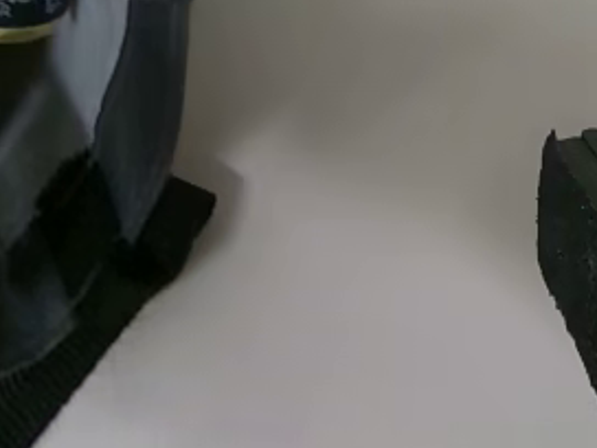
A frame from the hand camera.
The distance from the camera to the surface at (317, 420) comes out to 18.4 cm.
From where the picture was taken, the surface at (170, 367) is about 20.1 cm away.
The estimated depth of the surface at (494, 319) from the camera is 17.2 cm.
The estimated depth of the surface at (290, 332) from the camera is 19.0 cm.
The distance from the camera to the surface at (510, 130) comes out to 17.7 cm.
